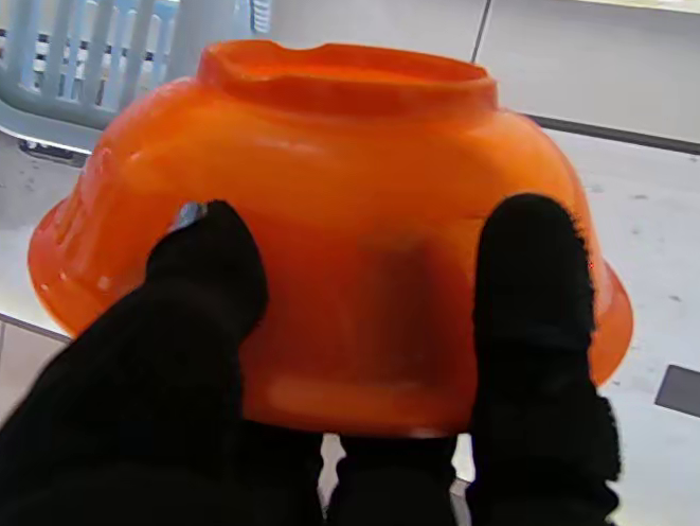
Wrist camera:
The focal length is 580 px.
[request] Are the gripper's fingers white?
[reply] No, they're black.
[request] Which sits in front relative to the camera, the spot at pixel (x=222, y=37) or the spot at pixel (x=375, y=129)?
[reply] spot at pixel (x=375, y=129)
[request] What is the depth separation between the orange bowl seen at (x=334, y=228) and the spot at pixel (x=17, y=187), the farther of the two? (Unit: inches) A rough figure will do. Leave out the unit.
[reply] 20
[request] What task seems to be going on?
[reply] Gripping or handling an upside-down bowl.
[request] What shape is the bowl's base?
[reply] The base is a round, raised ring.
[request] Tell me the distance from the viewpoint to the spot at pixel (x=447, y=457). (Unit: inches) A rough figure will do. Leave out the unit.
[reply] 5
